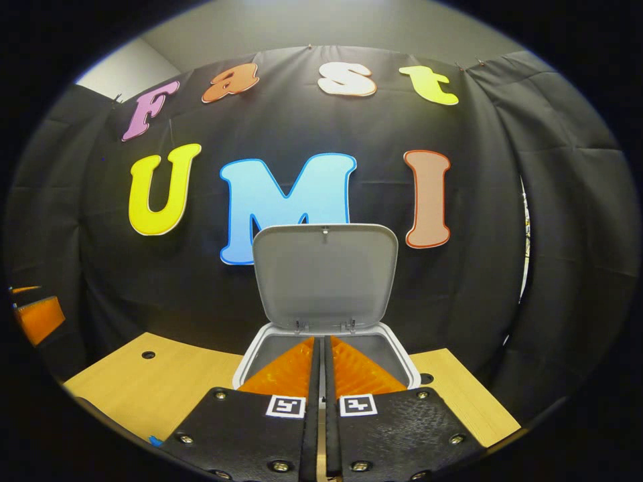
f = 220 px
- Depth-wise, the wooden desk at (172, 381) or the smooth white plastic bin at (406, 365): which comes first?
Options: the wooden desk | the smooth white plastic bin
- the smooth white plastic bin
- What is the distance between the camera and the spot at (280, 112)?
Options: 0.271m | 0.151m | 0.866m | 0.484m
- 0.484m
- Which one's further back, the spot at (461, 184) or the spot at (351, 323)?
Options: the spot at (351, 323) | the spot at (461, 184)
- the spot at (461, 184)
